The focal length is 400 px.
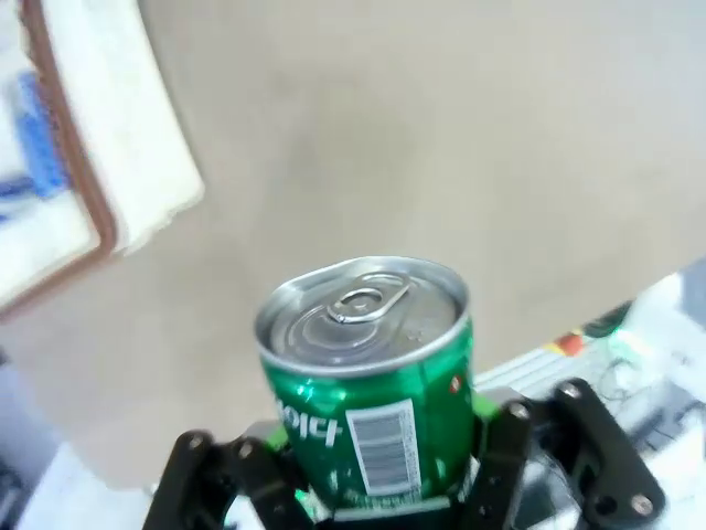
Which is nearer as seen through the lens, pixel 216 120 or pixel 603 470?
pixel 603 470

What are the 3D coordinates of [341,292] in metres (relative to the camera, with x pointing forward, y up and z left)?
(0.111, -0.006, 0.003)

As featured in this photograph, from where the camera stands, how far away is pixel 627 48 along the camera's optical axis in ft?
1.20

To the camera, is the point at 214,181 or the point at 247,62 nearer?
the point at 247,62

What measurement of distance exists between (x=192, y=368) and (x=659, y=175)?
2.198ft

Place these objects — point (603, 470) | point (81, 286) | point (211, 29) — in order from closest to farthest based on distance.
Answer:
point (603, 470) → point (211, 29) → point (81, 286)

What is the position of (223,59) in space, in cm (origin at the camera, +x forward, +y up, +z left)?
(33.2, 20.3, 12.4)

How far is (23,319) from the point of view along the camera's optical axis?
39.1 cm

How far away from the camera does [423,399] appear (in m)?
0.09

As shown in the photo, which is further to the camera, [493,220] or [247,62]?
[493,220]

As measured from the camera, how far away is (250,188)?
0.38 meters

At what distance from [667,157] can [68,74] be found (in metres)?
0.75

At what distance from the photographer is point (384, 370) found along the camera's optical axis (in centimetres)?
8.4

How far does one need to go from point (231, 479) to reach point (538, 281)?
0.45 m

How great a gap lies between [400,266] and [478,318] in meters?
0.38

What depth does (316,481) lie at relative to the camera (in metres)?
0.10

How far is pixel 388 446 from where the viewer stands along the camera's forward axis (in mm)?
90

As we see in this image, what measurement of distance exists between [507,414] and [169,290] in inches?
15.47

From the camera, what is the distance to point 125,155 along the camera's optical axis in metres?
0.35

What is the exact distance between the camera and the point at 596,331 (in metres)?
0.63

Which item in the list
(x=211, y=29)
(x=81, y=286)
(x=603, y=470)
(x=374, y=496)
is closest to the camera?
(x=603, y=470)

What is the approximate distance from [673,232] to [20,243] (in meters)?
0.89

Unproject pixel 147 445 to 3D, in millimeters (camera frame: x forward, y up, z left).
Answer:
(476, -245, 290)
